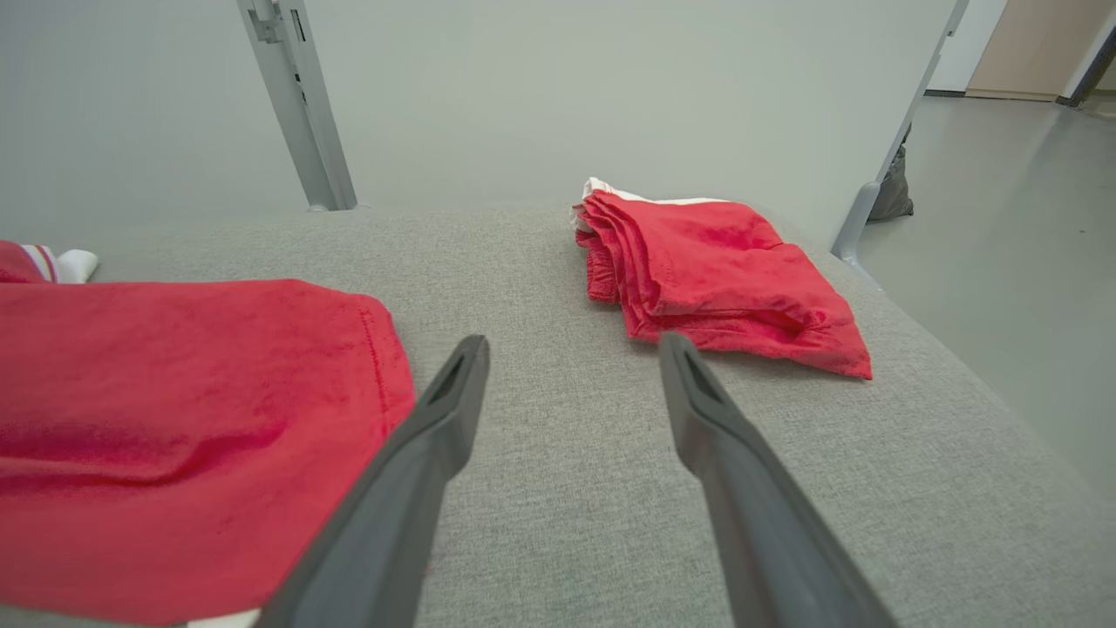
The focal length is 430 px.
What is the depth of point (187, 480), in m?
0.17
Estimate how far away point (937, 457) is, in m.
0.21
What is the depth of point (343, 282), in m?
0.29
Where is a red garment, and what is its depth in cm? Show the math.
Pixel: (699, 271)
Opposite edges: (587, 254), (840, 297)
Apparent span = sqrt((840 - 587)^2 + (297 - 254)^2) = 257 px
Physical span ≈ 15.6 cm
Distance = focal length * physical span / apparent span = 430 * 15.6 / 257 = 26.1 cm
